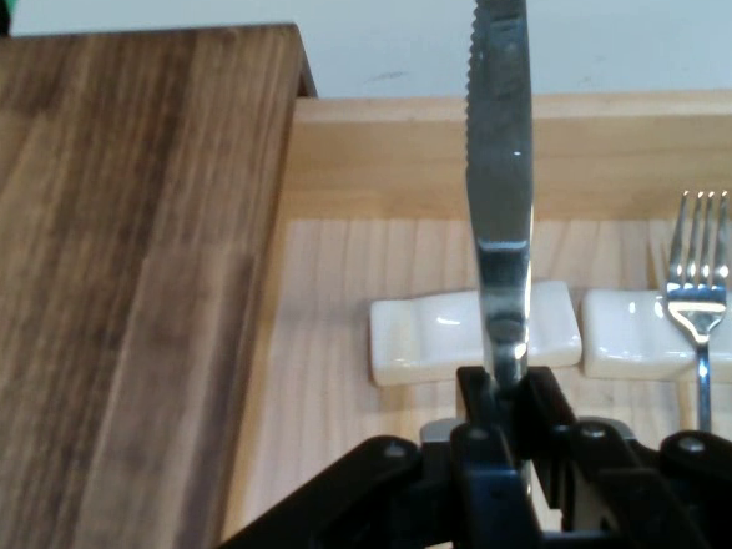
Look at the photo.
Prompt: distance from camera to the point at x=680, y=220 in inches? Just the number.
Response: 15.5

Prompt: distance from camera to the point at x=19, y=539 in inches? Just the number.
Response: 10.9

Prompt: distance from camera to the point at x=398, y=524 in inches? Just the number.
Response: 5.1

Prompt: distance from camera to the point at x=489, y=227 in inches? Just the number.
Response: 6.1

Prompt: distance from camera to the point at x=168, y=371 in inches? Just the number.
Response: 11.9

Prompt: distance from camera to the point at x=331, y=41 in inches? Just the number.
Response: 21.5

